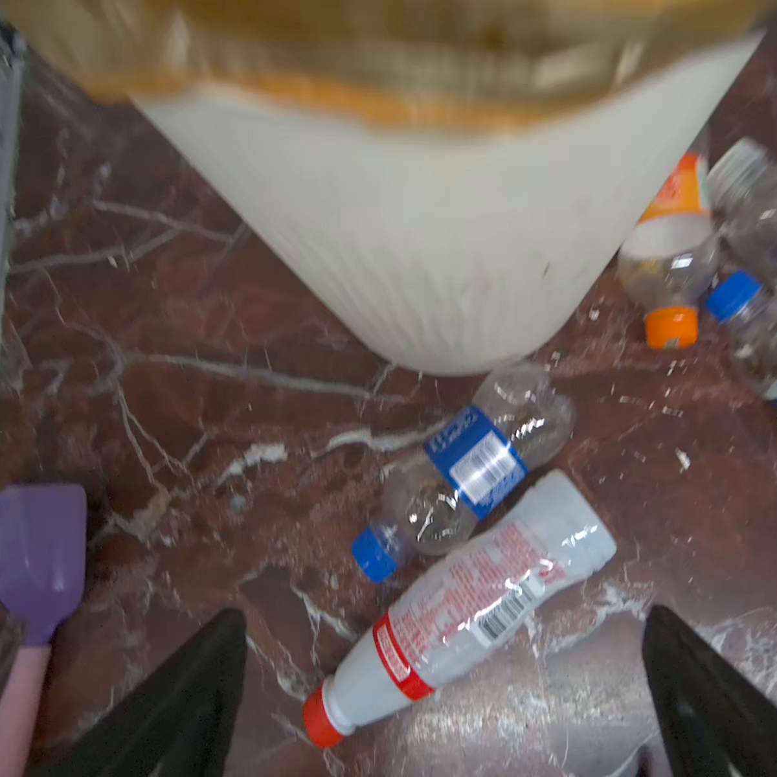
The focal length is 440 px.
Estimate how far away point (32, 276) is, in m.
0.374
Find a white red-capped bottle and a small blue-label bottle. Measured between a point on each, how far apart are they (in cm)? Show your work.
White red-capped bottle: pixel (469, 597), depth ≈ 23.9 cm
Small blue-label bottle: pixel (469, 463), depth ≈ 25.3 cm
Offset across the image ≈ 6.6 cm
Depth offset = 25.3 − 23.9 = 1.4 cm
Distance = √(offset across the image² + depth offset²) = √(6.6² + 1.4²) = 6.7 cm
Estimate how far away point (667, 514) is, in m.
0.293
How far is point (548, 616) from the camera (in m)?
0.284
